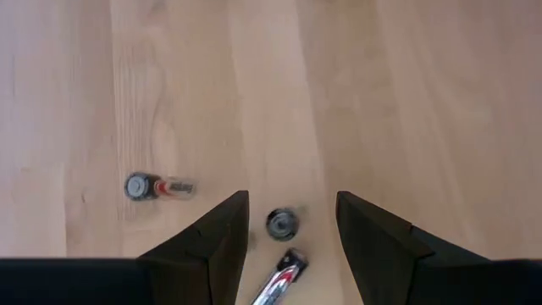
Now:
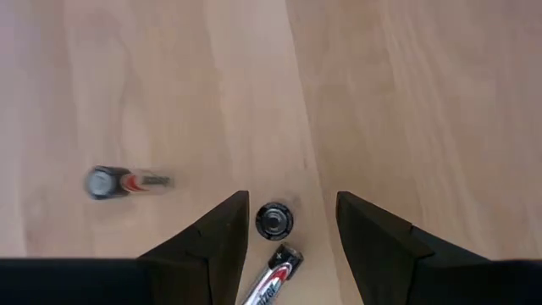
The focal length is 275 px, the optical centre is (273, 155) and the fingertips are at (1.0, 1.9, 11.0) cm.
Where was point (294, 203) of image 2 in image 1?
[301, 209]
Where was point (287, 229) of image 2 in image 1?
[293, 231]
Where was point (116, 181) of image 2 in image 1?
[149, 186]
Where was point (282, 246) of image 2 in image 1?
[289, 251]
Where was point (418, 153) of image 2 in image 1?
[417, 168]
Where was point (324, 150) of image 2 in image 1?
[330, 162]
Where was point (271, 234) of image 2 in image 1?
[278, 236]
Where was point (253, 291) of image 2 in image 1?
[262, 292]
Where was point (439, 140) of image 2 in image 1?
[437, 157]
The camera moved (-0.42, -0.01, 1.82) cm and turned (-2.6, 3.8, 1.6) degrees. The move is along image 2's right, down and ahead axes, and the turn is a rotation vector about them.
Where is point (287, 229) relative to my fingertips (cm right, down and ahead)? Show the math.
Match in image 1: (293, 231)
Lens distortion: small
Corrected for the turn = (293, 231) rotated by (2.6, -3.8, -1.6) degrees = (277, 217)
Parallax in y = 217 − 229 = -12 px
Pixels from centre = 217 − 155 = 62 px
Depth = (focal length × move down − pixels from centre × move ahead) ÷ parallax = (275 × (-0.01) − 62 × 1.82) ÷ (-12) = (-2.75 − 112.84) ÷ (-12) = -115.59 ÷ (-12) = 9.6 cm
Right of the camera = (x − centre x) × depth ÷ focal length = (287 − 273) × 9.6 ÷ 275 = 0.5 cm
Down from the camera = (y − centre y) × depth ÷ focal length = (229 − 155) × 9.6 ÷ 275 = 2.6 cm
From the fingertips = (right, down, depth) − fingertips = (0.5, 2.6, 9.6) − (1.0, 1.9, 11.0) = (-0.5, 0.7, -1.4) cm
If I closed now, would that point be between the fingertips? yes
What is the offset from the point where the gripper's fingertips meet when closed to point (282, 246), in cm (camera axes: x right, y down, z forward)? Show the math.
Match in image 1: (289, 251)
Lens distortion: small
Corrected for the turn = (289, 251) rotated by (2.6, -3.8, -1.6) degrees = (273, 237)
Parallax in x = 273 − 282 = -9 px, too small to triangulate
Depth by eye ≈ 14.0 cm
Right of the camera = (x − centre x) × depth ÷ focal length = (282 − 273) × 14.0 ÷ 275 = 0.5 cm
Down from the camera = (y − centre y) × depth ÷ focal length = (246 − 155) × 14.0 ÷ 275 = 4.6 cm
From the fingertips = (right, down, depth) − fingertips = (0.5, 4.6, 14.0) − (1.0, 1.9, 11.0) = (-0.5, 2.7, 3.0) cm
If I closed now, would that point be between the fingertips? no
